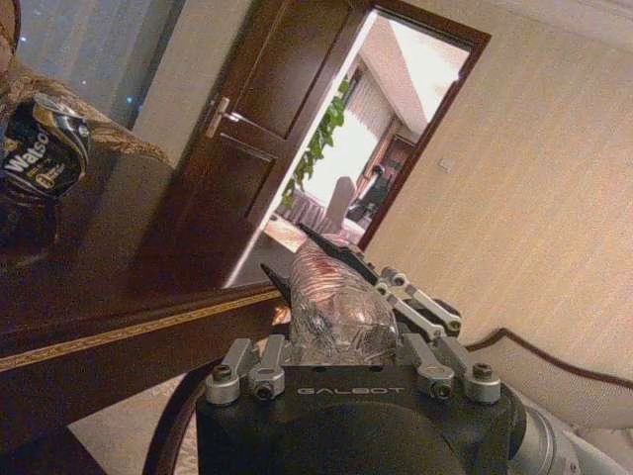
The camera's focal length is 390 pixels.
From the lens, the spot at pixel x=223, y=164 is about 2.41 meters away.
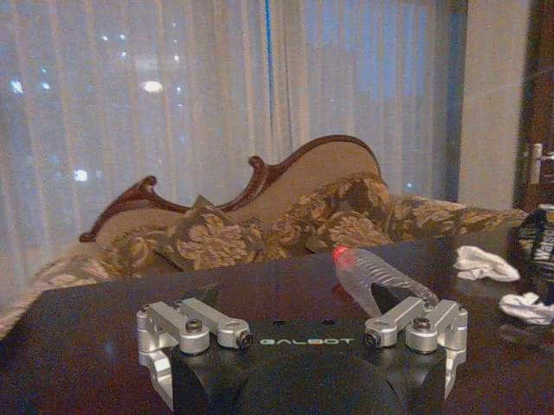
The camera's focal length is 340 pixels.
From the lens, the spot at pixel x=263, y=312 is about 0.45 meters away.
